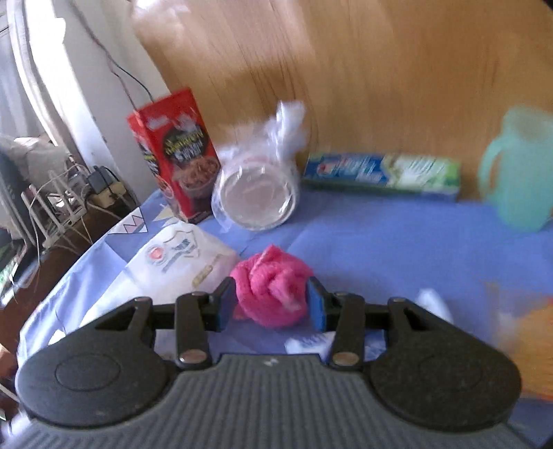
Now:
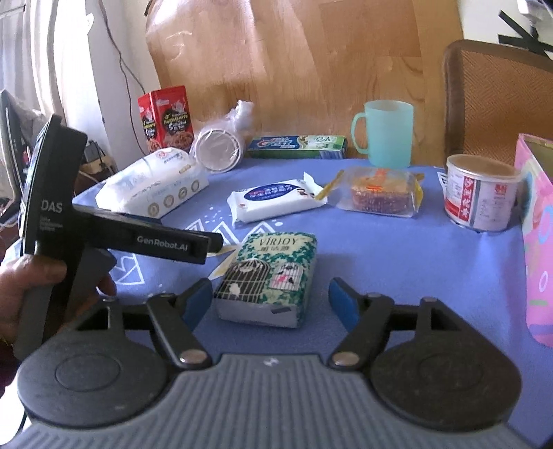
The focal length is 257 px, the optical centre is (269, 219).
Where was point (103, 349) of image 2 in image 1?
on the gripper
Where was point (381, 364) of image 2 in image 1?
on the gripper
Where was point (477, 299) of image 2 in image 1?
out of view
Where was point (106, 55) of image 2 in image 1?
[91, 60]
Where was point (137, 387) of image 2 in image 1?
on the gripper
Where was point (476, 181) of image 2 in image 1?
out of view
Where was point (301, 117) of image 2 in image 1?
[379, 121]
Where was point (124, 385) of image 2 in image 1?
on the gripper
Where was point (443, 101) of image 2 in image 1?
out of view
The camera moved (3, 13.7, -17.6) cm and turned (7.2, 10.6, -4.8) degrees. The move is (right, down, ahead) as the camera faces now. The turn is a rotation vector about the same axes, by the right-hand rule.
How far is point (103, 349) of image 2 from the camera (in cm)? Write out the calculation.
Match in image 1: it moves with the camera, so can't triangulate
Estimated depth ≈ 5.0 cm
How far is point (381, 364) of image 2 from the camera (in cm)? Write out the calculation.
Match in image 1: it moves with the camera, so can't triangulate
Estimated depth ≈ 5.0 cm
